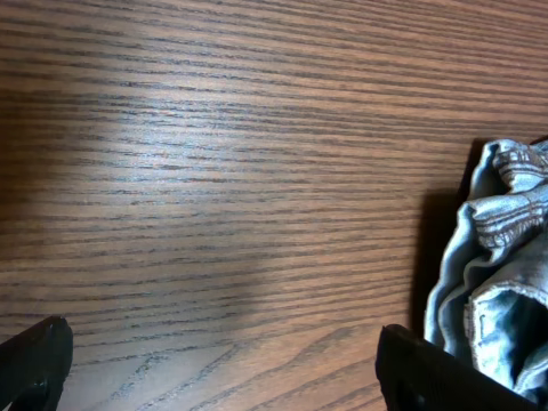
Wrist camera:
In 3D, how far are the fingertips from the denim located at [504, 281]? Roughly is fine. around 121 mm
